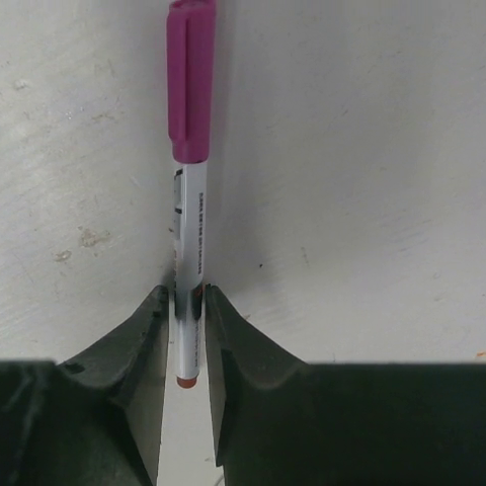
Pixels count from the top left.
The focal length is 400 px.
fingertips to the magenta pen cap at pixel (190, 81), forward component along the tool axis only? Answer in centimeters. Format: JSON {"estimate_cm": 1.7}
